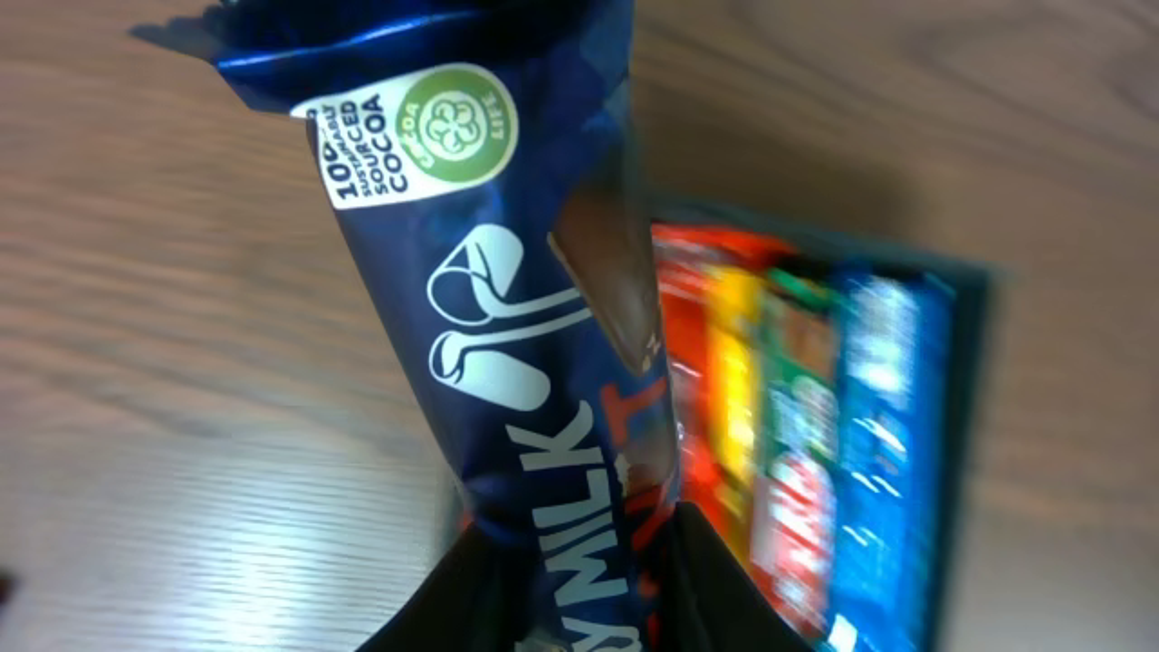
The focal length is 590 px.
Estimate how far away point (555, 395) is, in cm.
7.4
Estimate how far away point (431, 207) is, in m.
0.067
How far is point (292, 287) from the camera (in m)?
0.254
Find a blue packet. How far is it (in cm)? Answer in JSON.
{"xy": [895, 325], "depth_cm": 22.8}
